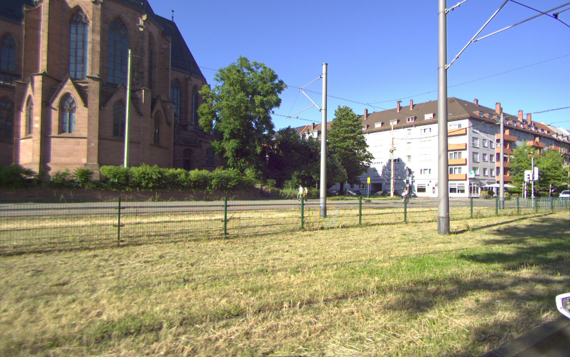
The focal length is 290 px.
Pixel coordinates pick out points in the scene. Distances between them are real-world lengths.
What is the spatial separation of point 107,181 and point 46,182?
13.4ft

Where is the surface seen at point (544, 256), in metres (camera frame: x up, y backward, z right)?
(-1.59, -6.39, 5.62)

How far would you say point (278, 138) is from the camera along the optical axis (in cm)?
4159

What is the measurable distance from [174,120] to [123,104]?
14.1 m

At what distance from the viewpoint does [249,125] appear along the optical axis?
126ft

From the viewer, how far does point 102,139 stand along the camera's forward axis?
97.6 ft

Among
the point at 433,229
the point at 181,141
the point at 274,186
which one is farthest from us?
the point at 181,141

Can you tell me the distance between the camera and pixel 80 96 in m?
29.0

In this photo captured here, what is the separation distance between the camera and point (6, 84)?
1284 inches

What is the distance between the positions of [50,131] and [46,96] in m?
3.48

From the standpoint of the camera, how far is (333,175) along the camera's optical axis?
42.7 m

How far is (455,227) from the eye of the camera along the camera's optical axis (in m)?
11.2

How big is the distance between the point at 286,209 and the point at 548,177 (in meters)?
61.1

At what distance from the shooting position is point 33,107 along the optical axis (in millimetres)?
28295

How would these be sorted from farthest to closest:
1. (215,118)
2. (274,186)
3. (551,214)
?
(274,186) > (215,118) > (551,214)

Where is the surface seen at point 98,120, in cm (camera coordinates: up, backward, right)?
(584, -2956, -1907)

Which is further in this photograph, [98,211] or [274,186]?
[274,186]

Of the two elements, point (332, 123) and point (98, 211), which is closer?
point (98, 211)

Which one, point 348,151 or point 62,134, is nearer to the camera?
point 62,134

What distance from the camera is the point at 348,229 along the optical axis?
9711mm

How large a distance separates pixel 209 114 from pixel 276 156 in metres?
11.8

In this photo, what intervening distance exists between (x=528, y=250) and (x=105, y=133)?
3407cm

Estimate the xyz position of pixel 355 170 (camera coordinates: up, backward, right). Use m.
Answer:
(1.85, -53.67, 12.51)
